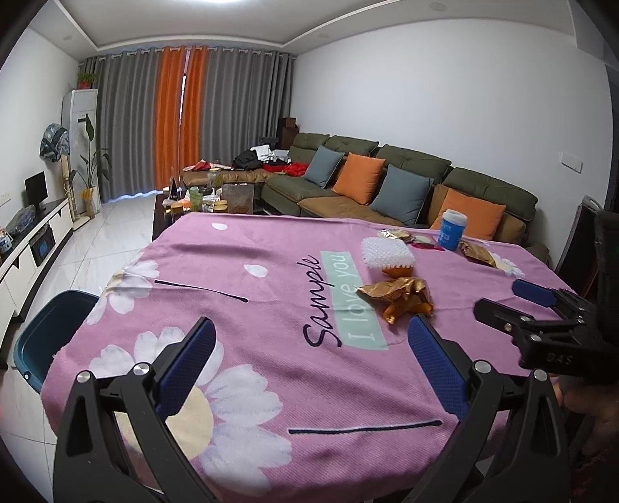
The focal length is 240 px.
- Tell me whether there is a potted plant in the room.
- Yes, there is.
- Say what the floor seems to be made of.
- Glossy tiles
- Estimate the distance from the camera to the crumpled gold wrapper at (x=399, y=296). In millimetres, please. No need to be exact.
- 264 millimeters.
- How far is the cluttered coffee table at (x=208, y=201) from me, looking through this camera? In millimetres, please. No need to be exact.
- 1120 millimeters.
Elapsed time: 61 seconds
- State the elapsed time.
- 61 seconds
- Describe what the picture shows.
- Black gripper jaws with blue pads reach over a table with a pink flowered cloth, a blue and white cup and shiny gold wrappers, in a living room with a long sofa and grey and orange curtains.
